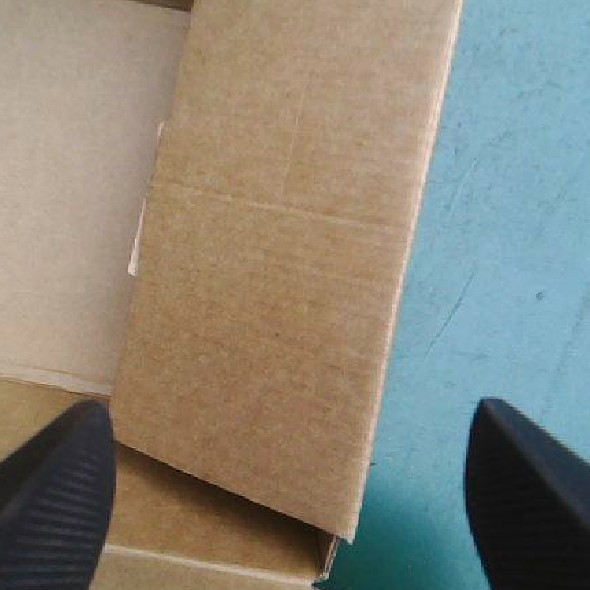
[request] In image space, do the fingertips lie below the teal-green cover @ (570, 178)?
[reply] Yes.
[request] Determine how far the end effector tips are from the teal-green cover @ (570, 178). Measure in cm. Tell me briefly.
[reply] Distance from the claw tips to the teal-green cover @ (570, 178) is estimated at 24.3 centimeters.
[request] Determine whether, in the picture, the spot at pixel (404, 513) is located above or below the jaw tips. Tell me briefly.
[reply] In the picture, the spot at pixel (404, 513) is below the jaw tips.
